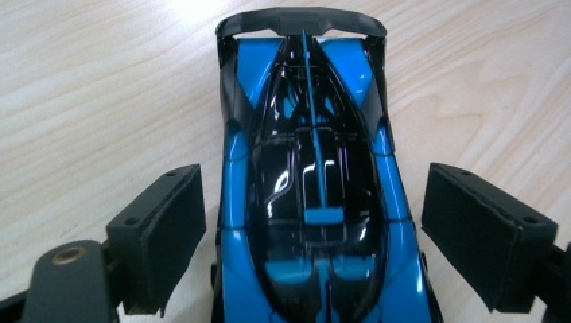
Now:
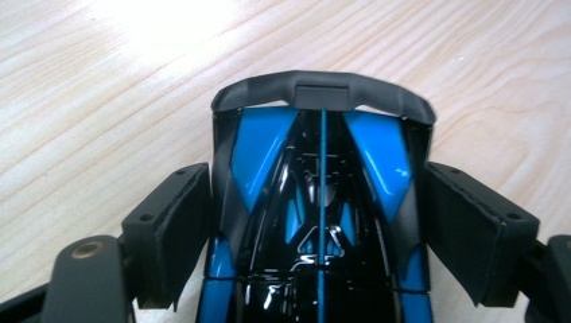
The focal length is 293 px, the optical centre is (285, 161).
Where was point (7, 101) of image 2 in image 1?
out of view
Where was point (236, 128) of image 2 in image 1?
moved
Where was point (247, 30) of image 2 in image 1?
out of view
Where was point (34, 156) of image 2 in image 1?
out of view
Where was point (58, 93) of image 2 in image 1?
out of view
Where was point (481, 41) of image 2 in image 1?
out of view
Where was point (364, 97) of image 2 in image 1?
moved
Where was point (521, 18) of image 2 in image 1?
out of view
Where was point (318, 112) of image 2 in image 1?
moved
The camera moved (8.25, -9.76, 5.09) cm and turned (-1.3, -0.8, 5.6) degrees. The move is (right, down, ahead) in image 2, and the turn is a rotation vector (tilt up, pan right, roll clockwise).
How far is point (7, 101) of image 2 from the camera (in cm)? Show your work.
Same point in image 1: out of view, so can't triangulate
Estimated depth ≈ 13.0 cm
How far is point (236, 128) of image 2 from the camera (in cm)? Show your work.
Same point in image 1: it moved, so can't triangulate
Estimated depth ≈ 8.5 cm
